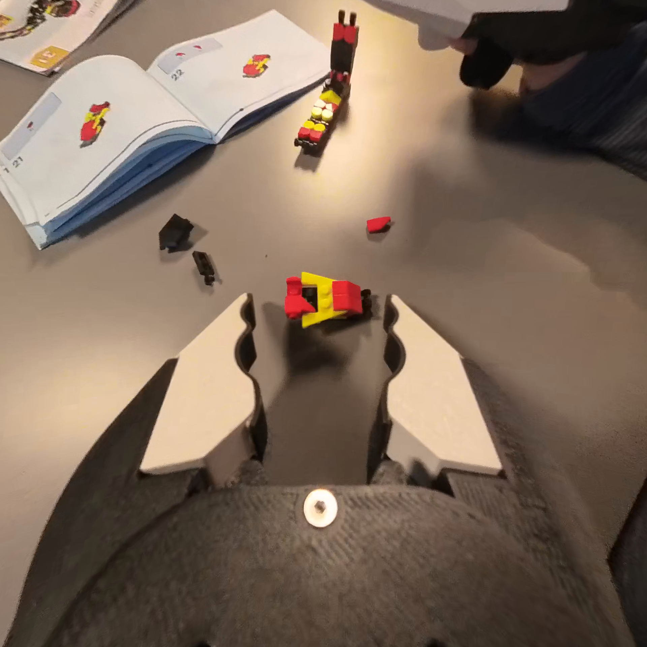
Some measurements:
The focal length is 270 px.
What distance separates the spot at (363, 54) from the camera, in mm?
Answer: Around 231 mm.
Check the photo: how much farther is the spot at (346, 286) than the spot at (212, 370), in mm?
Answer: The spot at (346, 286) sits 56 mm further back.
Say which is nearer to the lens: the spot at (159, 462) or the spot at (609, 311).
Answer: That would be the spot at (159, 462).
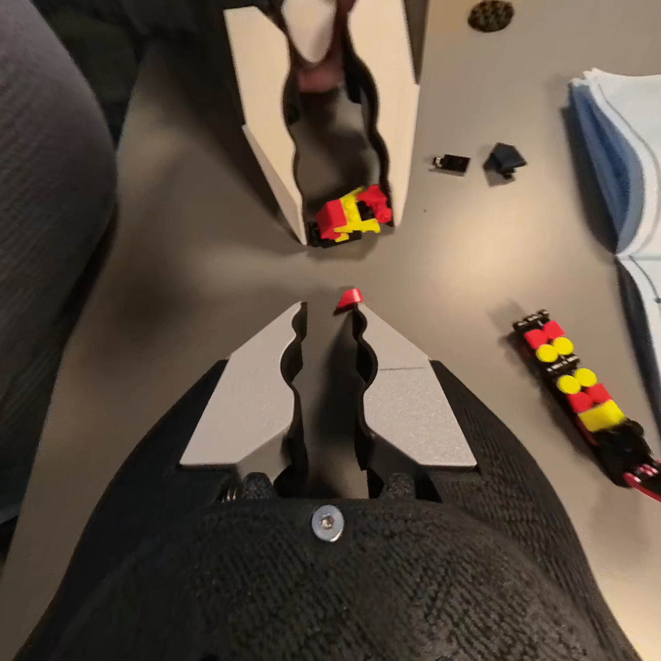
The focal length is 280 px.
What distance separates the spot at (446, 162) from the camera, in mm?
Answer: Around 174 mm.
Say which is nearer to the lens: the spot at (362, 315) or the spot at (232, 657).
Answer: That would be the spot at (232, 657).
